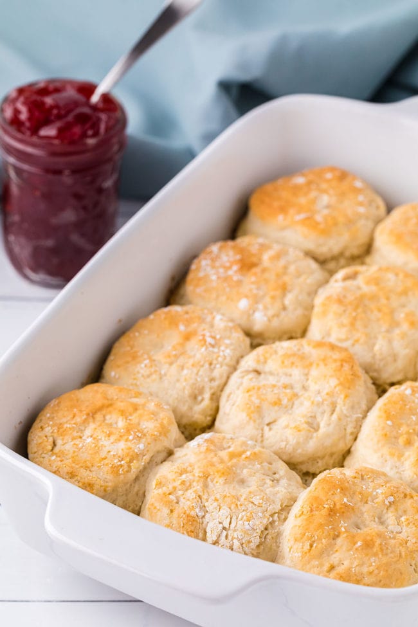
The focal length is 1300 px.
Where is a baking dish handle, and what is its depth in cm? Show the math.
Position in the image: (143, 549)
Opposite edges: (45, 518), (288, 578)
Size in the image = √((288 - 45)² + (578 - 518)²) = 250 px
Physical size ≈ 10.3 cm
Depth = focal length × physical size / size in the image = 1300 × 10.3 / 250 = 53.6 cm
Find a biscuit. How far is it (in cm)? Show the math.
Position in the image: (223, 494)
Opposite edges: (147, 481), (291, 505)
Size in the image = √((291 - 147)² + (505 - 481)²) = 146 px
Physical size ≈ 6.6 cm
Depth = focal length × physical size / size in the image = 1300 × 6.6 / 146 = 58.8 cm
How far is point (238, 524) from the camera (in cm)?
57.3
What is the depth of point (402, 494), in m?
0.59
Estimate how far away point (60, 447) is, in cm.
60.7
